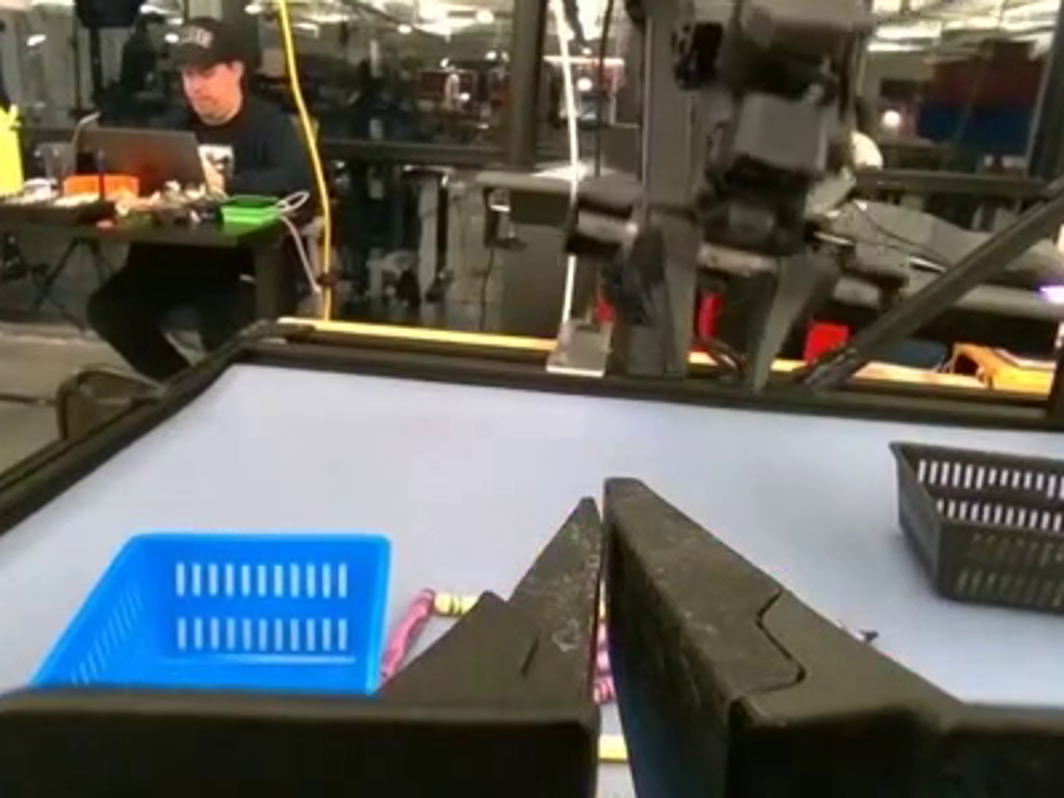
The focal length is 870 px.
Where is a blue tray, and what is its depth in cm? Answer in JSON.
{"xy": [217, 612], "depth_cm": 37.9}
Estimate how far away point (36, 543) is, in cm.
45.7
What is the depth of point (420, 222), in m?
3.25
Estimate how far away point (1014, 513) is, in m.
0.53
